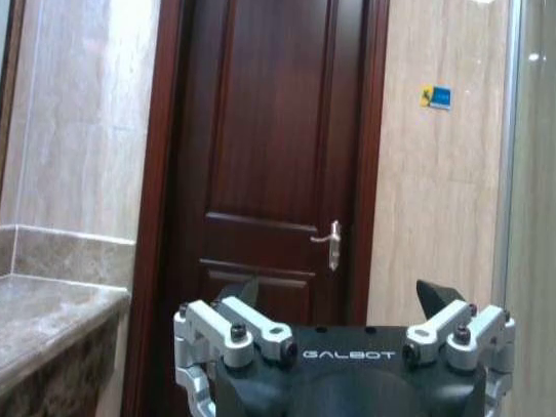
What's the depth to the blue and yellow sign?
1308 millimeters

